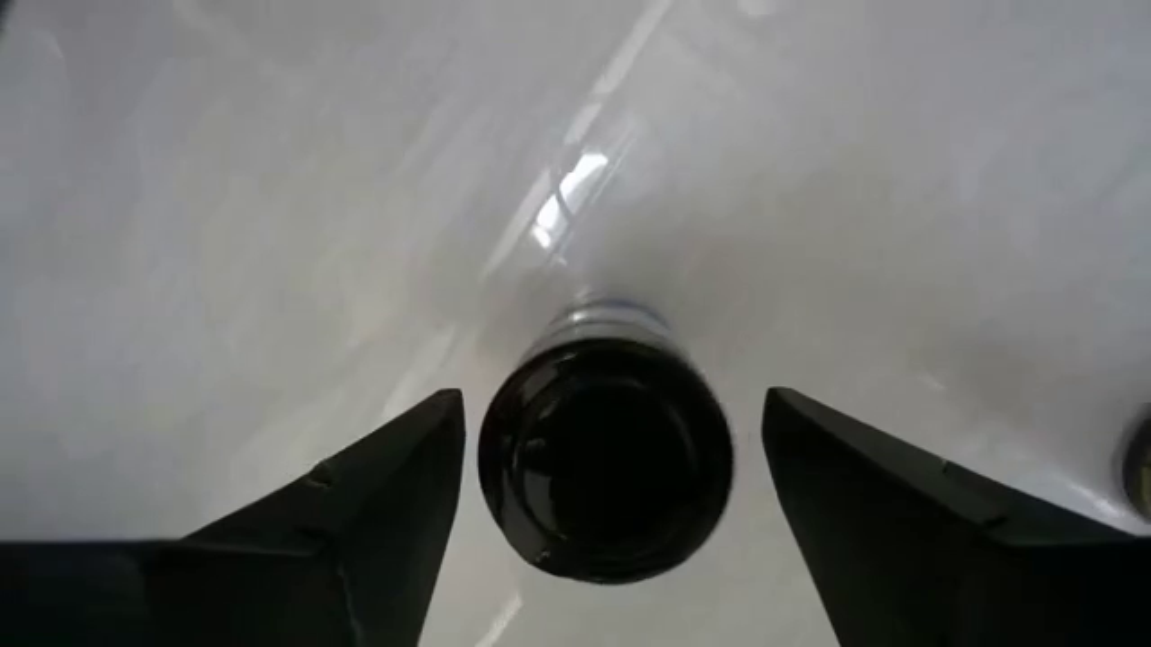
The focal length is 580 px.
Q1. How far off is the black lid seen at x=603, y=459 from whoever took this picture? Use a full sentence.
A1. Seen from the camera, the black lid seen at x=603, y=459 lies at a depth of 96mm.

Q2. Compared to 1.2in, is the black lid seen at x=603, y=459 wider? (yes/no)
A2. yes

